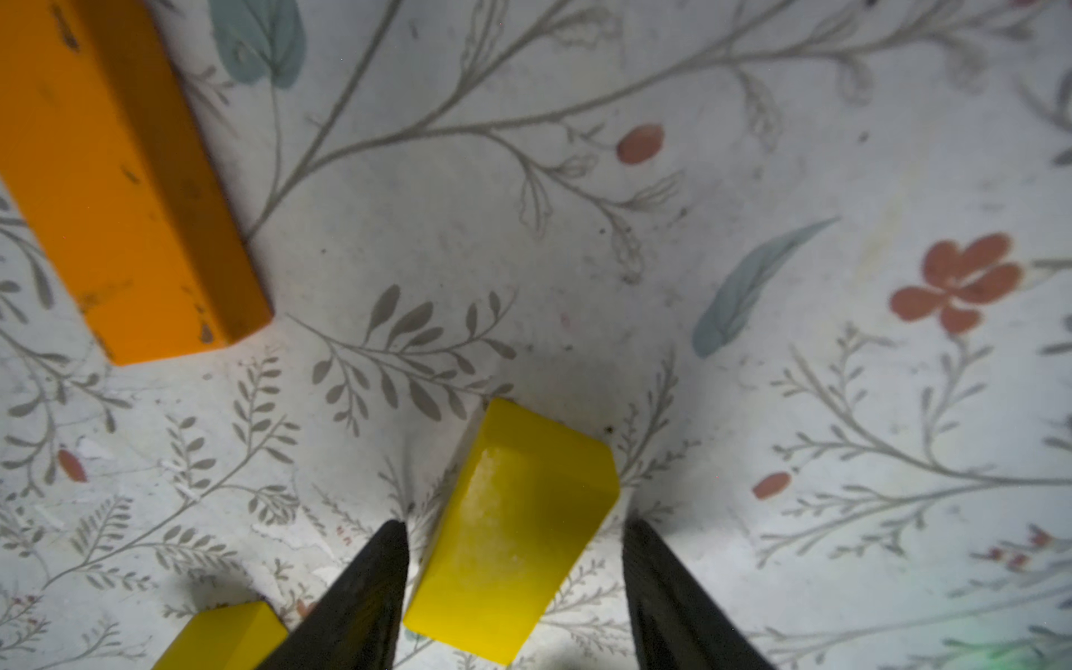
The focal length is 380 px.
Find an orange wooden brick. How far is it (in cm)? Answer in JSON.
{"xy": [106, 171], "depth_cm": 6.3}
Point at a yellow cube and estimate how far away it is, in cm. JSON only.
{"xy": [534, 496], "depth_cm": 7.5}
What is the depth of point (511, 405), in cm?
8.5
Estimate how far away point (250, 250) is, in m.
0.080
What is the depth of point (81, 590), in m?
0.127
